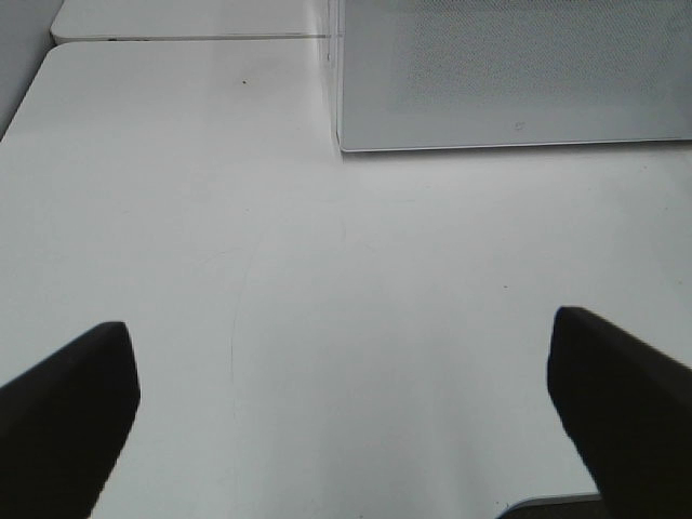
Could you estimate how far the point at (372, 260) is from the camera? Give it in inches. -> Roughly 18.4 inches
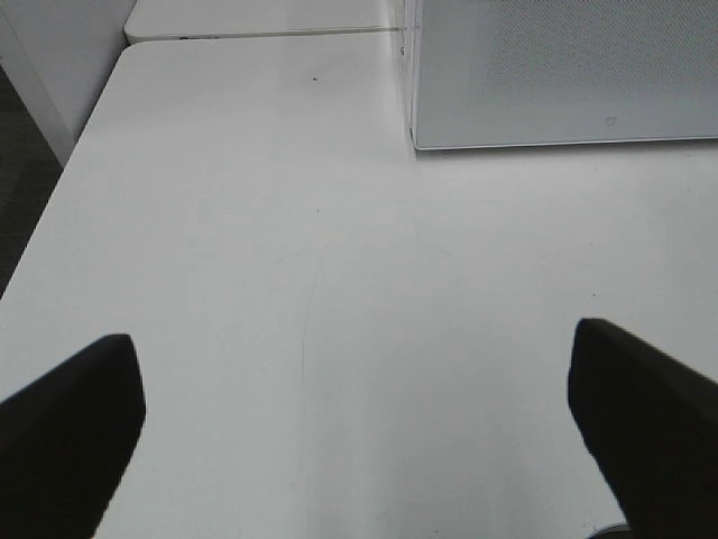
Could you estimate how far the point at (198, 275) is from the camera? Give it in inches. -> Roughly 18.3 inches
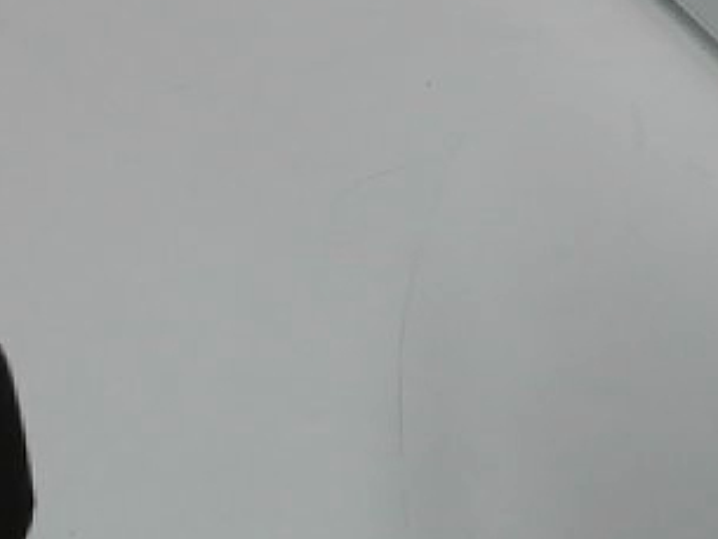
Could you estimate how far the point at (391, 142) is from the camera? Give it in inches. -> Roughly 19.1 inches
